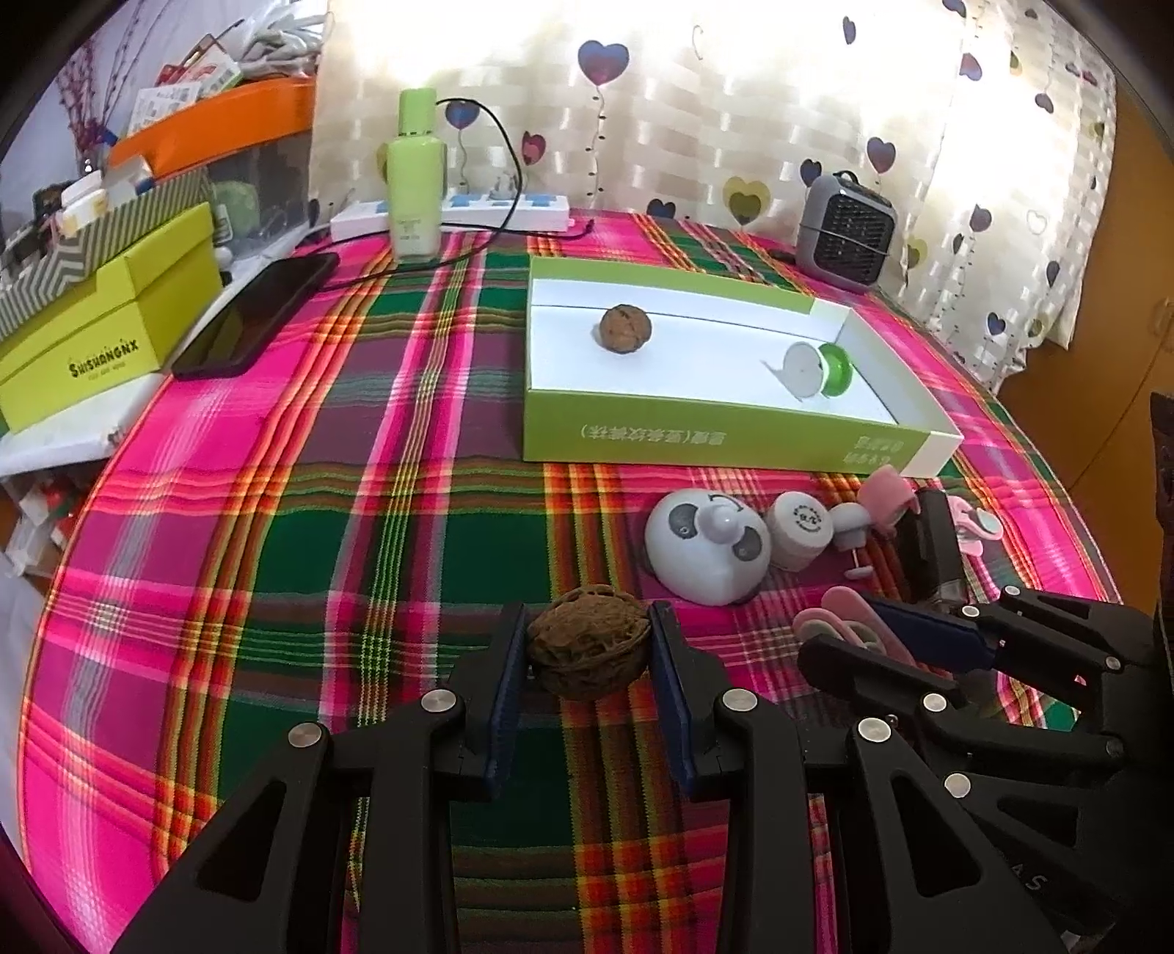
If this photo were flipped vertically, which side would the plaid cloth near column 299, row 534 be on, right or left?
(a) right
(b) left
b
If the camera may only move in a straight line, which of the green bottle near column 413, row 153 or the walnut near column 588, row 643 is the longer trip to bump?
(a) the green bottle
(b) the walnut
a
